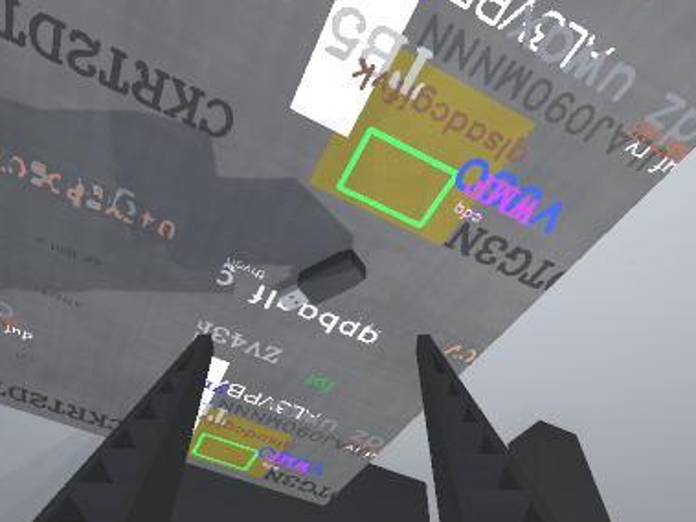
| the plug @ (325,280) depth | 19.0 cm. |
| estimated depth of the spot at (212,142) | 16.9 cm. |
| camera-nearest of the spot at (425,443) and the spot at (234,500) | The spot at (234,500). |
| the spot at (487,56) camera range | 15.0 cm. |
